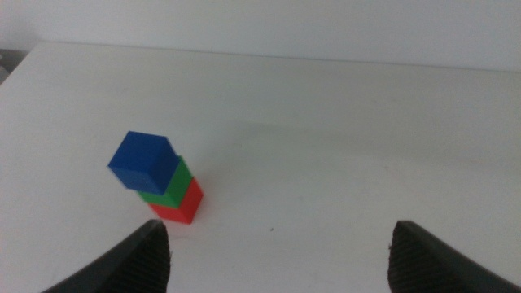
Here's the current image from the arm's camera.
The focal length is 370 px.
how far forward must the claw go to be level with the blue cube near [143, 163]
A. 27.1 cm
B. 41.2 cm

A. 27.1 cm

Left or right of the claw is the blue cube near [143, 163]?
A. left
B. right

A. left

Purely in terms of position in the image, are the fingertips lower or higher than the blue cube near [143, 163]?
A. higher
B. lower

B. lower

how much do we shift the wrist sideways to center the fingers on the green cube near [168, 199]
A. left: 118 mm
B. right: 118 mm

A. left: 118 mm

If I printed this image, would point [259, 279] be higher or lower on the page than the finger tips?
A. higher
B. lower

B. lower

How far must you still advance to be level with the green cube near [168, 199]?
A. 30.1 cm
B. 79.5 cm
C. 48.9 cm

A. 30.1 cm

